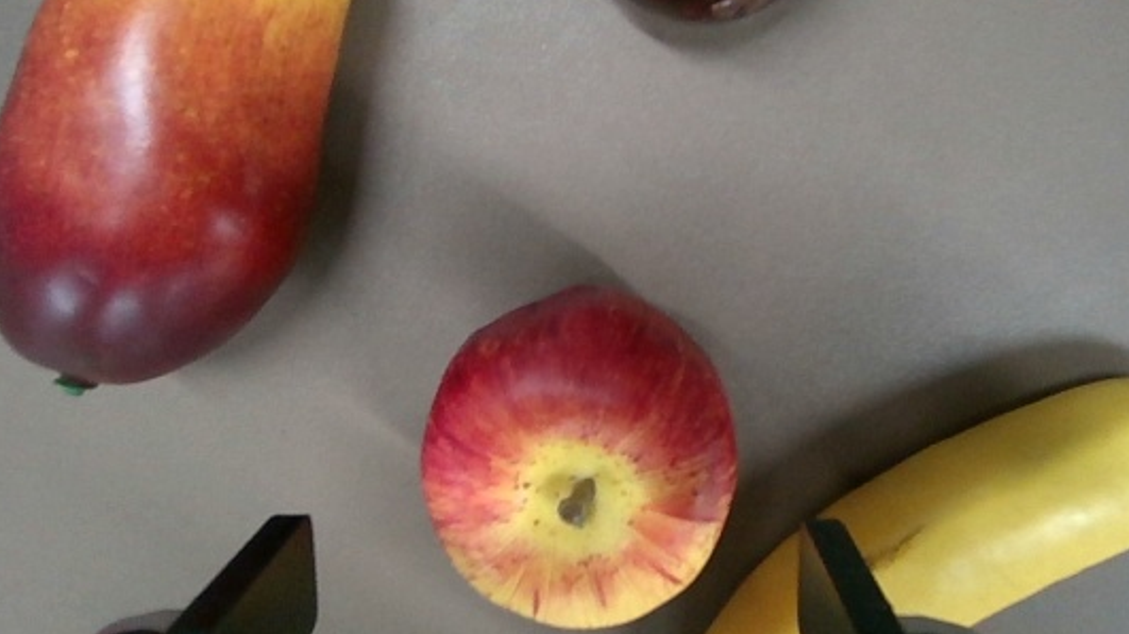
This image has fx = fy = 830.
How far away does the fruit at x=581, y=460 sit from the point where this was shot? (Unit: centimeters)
I'd estimate 16.6 centimeters.

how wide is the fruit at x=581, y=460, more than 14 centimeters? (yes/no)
no

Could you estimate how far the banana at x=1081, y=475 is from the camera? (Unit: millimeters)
It's 194 millimeters away.

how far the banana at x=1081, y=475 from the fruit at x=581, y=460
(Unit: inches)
I'd say 4.8 inches.

